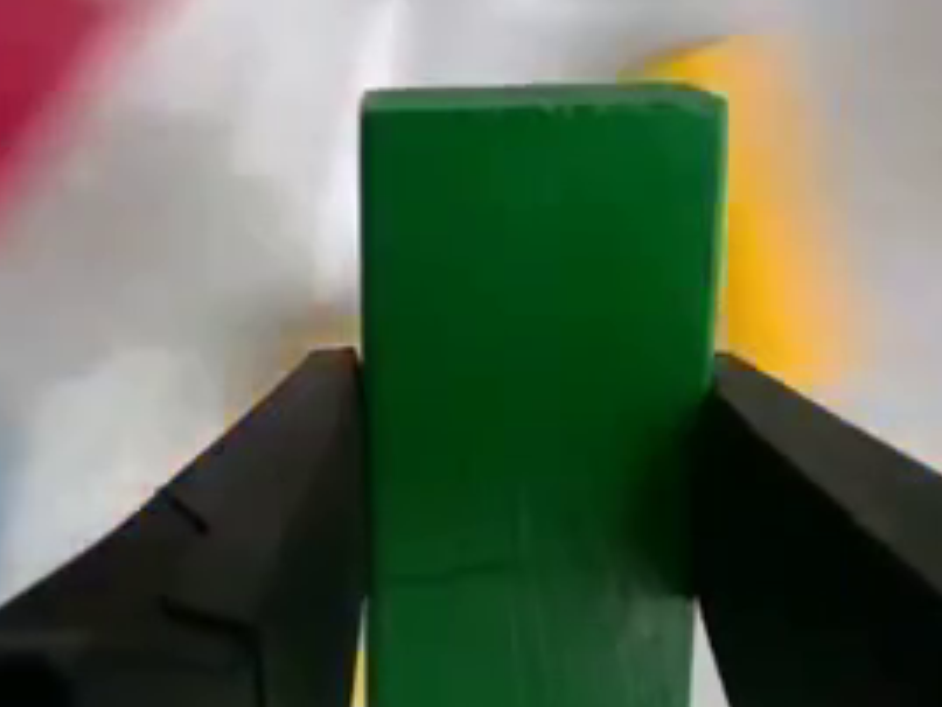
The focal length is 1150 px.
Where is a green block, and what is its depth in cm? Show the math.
Pixel: (537, 183)
Opposite edges: (369, 426), (688, 426)
Apparent span = 688 − 369 = 319 px
Real span ≈ 2.6 cm
Distance = focal length × real span ÷ apparent span = 1150 × 2.6 ÷ 319 = 9.4 cm
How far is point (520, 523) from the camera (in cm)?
9.6
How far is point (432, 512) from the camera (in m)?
0.10
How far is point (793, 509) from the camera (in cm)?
7.8
